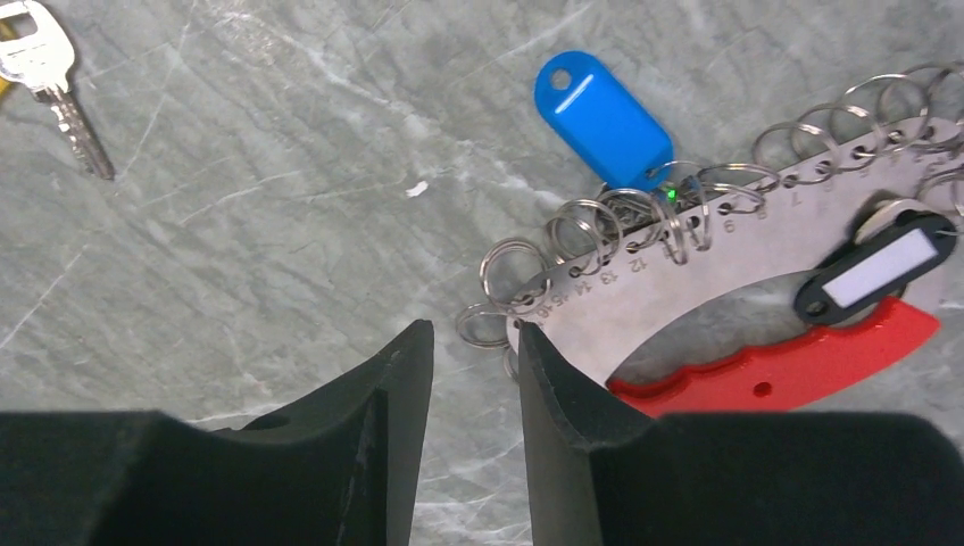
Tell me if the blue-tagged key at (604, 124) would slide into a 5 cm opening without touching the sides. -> Yes
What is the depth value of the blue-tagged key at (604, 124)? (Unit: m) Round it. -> 0.14 m
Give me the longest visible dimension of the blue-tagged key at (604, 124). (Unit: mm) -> 49 mm
